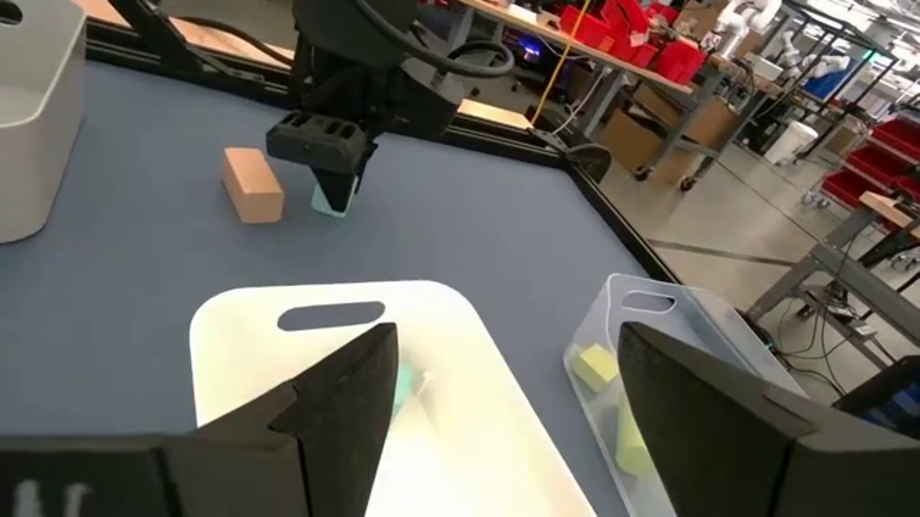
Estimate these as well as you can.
1. does the gripper need to shift left to line up with the yellow-green block located at 595,366
Reply YES or NO.
NO.
2. Going 0.4 meters along the direction the fingers point: short of the yellow-green block located at 595,366 still? Reply YES or NO.
NO.
3. Where is the yellow-green block located at 595,366 vertically relative to where my hand is pointing, in the wrist camera image? In meters, please. Reply in plain English.
I'd say 0.131 meters down.
